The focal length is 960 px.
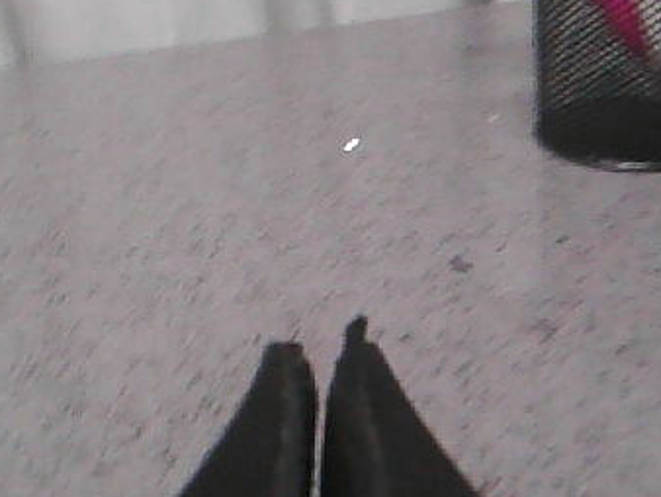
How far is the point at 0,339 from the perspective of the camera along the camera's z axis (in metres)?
0.313

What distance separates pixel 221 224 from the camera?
0.374 metres

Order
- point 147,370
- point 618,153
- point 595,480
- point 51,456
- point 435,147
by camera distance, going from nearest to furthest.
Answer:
point 595,480 < point 51,456 < point 147,370 < point 618,153 < point 435,147

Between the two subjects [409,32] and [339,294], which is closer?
[339,294]

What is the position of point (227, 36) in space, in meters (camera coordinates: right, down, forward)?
(-0.065, -0.134, 0.599)

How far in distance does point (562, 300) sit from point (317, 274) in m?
0.082

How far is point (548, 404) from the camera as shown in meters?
0.266

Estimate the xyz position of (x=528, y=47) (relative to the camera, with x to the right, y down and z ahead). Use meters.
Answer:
(0.114, -0.114, 0.543)

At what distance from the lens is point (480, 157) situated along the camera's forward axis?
412 mm

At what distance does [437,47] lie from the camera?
21.85 inches

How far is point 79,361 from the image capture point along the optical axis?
0.982ft

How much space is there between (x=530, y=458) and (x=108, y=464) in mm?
107

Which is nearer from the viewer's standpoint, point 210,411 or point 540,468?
point 540,468

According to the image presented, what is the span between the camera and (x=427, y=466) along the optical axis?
8.7cm

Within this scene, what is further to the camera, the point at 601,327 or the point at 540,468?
the point at 601,327

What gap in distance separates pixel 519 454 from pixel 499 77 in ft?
0.964

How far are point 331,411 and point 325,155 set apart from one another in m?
0.333

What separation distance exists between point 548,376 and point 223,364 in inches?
3.69

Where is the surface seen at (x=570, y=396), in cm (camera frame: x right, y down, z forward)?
(6.5, 3.9, 26.9)

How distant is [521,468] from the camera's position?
0.806 feet

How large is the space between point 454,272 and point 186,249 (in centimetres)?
10.0

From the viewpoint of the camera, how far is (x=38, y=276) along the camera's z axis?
1.141 ft

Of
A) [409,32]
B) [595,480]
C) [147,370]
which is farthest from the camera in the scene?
[409,32]
